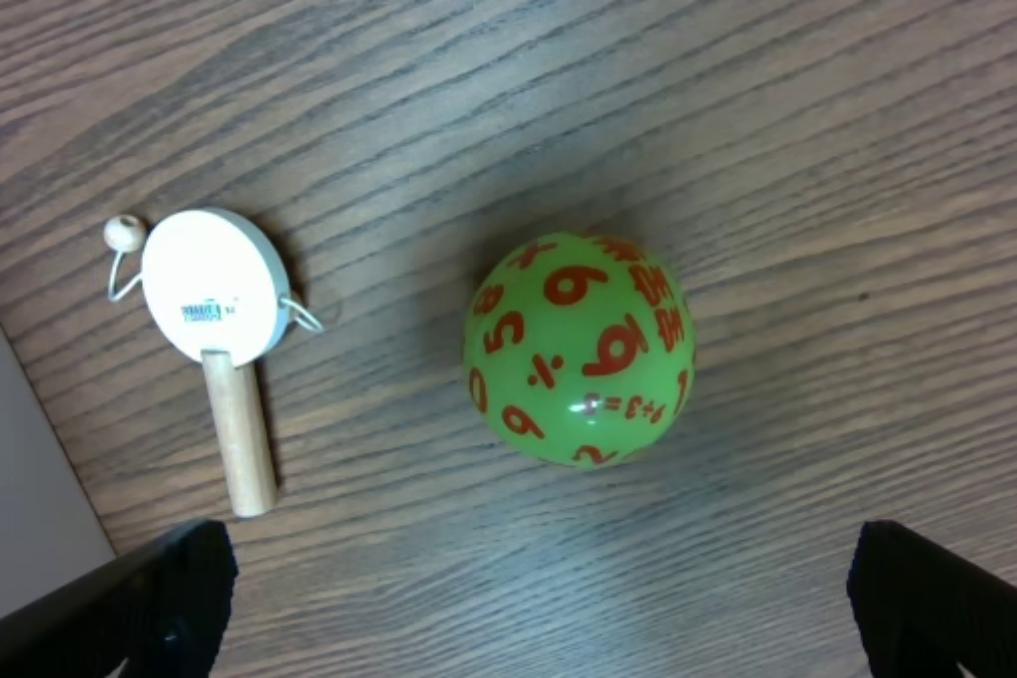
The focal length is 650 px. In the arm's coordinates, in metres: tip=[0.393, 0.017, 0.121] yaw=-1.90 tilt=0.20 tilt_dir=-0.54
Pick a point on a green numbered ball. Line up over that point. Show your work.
Green numbered ball: pixel (580, 325)
Going straight down, the gripper lands at: (521, 401)
Gap right in the picture ≈ 0.014 m
Gap up in the picture ≈ 0.020 m
Picture right, in the arm's axes = (cos(yaw), sin(yaw)) = (cos(-1.90), sin(-1.90)) = (-0.323, -0.946)
Picture up, in the arm's axes = (-sin(yaw), cos(yaw)) = (0.946, -0.323)
Move = gap right * picture right + gap up * picture up = 0.014 * (-0.323, -0.946) + 0.020 * (0.946, -0.323) = (0.014, -0.020) m
Goal = tip + move = (0.393, 0.017) + (0.014, -0.020) = (0.407, -0.003) m
Length of the move = sqrt(0.014^2 + (-0.020)^2) = 0.024 m
Lined up before the move (within 0.02 m)? 0.024 >= 0.02, so no
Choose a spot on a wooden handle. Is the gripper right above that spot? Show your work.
Wooden handle: pixel (231, 382)
Going straight down, the gripper lands at: (521, 401)
Gap right in the picture ≈ -0.091 m
Gap up in the picture ≈ -0.011 m, after correcting for the viewing angle (in raw pixels, the point is above the landing spot)
Picture right, in the arm's axes = (cos(yaw), sin(yaw)) = (cos(-1.90), sin(-1.90)) = (-0.323, -0.946)
Picture up, in the arm's axes = (-sin(yaw), cos(yaw)) = (0.946, -0.323)
Move = gap right * picture right + gap up * picture up = -0.091 * (-0.323, -0.946) + (-0.011) * (0.946, -0.323) = (0.019, 0.090) m
Goal = tip + move = (0.393, 0.017) + (0.019, 0.090) = (0.412, 0.107) m
Length of the move = sqrt(0.019^2 + 0.090^2) = 0.092 m
Lined up (within 0.02 m)? 0.092 >= 0.02, so no
